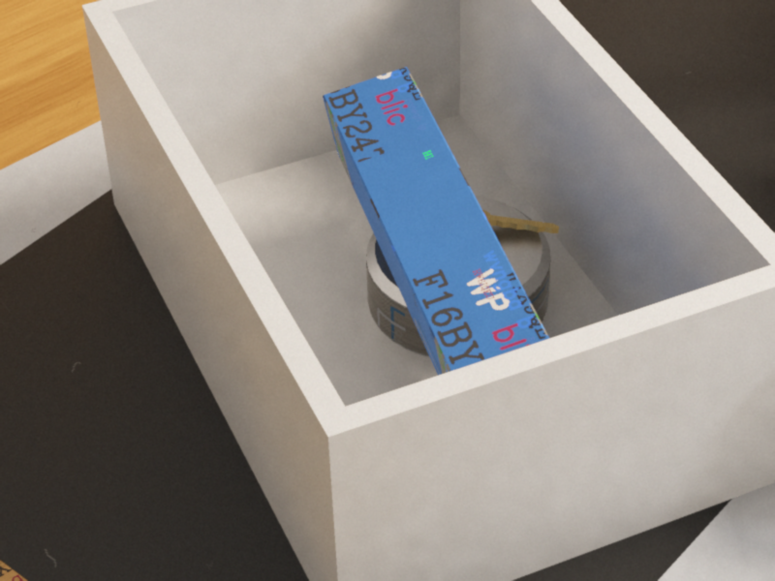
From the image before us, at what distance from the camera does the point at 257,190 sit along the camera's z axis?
92.4 cm

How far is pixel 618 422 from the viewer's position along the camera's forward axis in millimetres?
703

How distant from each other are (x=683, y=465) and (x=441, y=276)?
126mm

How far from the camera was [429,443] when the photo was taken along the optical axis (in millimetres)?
663

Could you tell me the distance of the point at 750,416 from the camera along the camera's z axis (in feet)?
2.418

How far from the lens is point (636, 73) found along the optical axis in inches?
39.19

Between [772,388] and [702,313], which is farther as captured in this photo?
[772,388]

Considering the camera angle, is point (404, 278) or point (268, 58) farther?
point (268, 58)

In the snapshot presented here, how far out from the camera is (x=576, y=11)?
3.415 feet

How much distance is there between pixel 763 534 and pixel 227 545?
0.733ft

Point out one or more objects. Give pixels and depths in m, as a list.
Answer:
- box (429, 225): 0.775 m

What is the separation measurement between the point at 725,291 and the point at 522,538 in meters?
0.129

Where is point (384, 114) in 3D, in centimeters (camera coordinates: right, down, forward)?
(-0.2, -8.0, 83.0)

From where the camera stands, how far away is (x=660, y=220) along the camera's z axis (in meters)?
0.778

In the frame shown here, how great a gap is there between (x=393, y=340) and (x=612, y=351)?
0.179 m

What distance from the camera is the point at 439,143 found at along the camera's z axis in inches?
31.87

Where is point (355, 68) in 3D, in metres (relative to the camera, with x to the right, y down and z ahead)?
(-0.016, -0.112, 0.918)

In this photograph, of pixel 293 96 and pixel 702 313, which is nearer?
pixel 702 313
